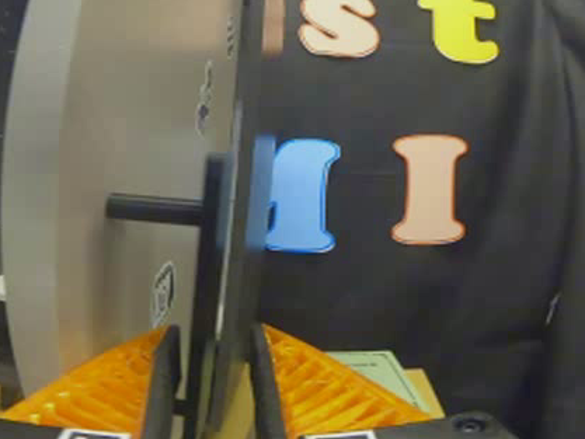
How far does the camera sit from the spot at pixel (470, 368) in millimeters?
971

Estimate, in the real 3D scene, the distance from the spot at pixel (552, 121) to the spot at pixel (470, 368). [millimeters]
638

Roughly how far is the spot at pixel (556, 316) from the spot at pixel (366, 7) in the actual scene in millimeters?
855

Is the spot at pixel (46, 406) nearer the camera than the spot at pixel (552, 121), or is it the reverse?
spot at pixel (46, 406)

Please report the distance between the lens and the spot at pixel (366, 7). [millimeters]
926

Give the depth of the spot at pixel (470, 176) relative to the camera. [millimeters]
929

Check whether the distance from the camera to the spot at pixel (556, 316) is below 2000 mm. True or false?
True.

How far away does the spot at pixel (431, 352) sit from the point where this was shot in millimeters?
987

